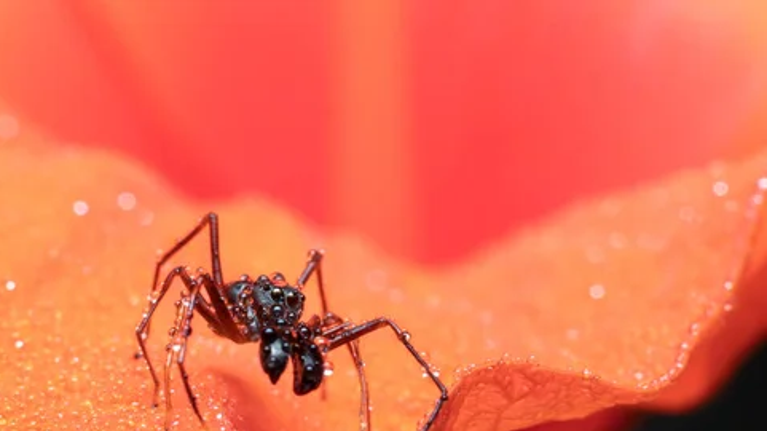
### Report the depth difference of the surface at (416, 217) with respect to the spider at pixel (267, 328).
0.023 m.

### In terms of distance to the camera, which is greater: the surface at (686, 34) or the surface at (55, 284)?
The surface at (686, 34).

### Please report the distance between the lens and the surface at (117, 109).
0.099 m.

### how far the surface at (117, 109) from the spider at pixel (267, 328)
0.026 m.

